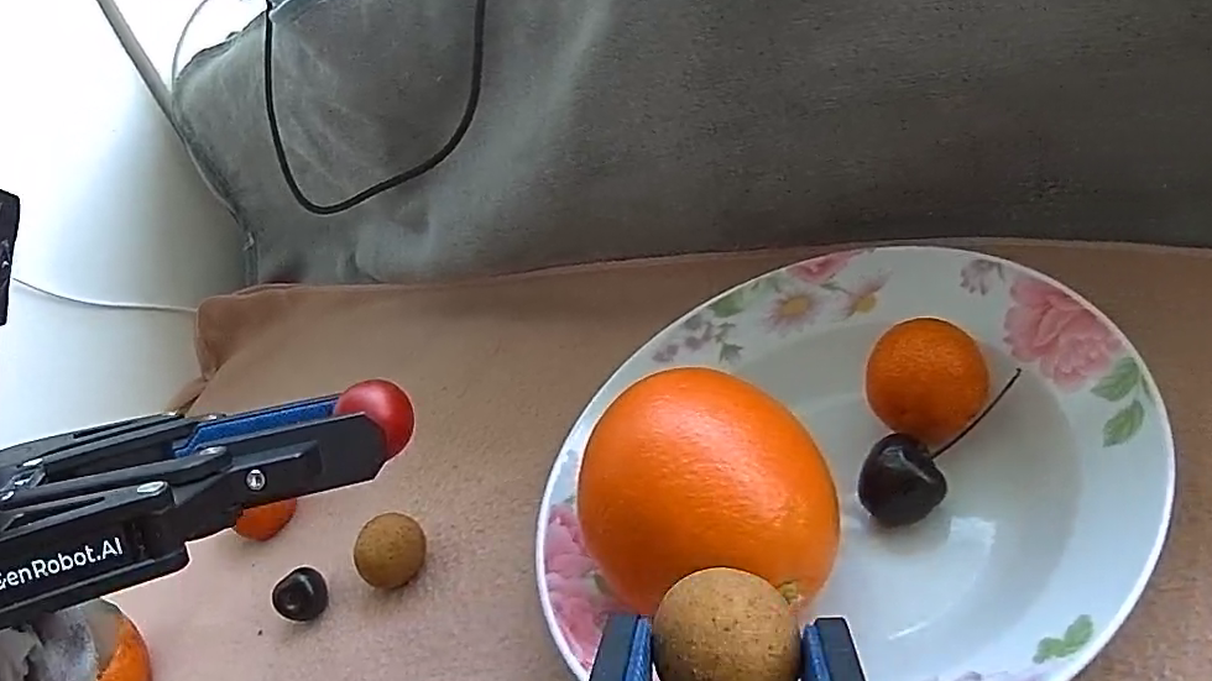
Prompt: To make space for a caption beside the loose longan located at (x=391, y=550), away from the brown longan located at (x=727, y=664), should the image be padded on the right or left edge?
Response: left

Prompt: To reach the small mandarin located at (x=925, y=377) from the image centre, should the gripper move towards or away from the image's right edge?
Response: towards

Prompt: If I tell someone to run a cable straight from the camera to one object, which needs less cable, the loose longan located at (x=391, y=550) or the brown longan located at (x=727, y=664)?
Response: the brown longan

Prompt: If the aim is to nudge the small mandarin located at (x=925, y=377) so it ends up nearer the loose longan located at (x=391, y=550), should the gripper contact the small mandarin located at (x=925, y=377) on its left or right side from the camera's perspective?
Response: right

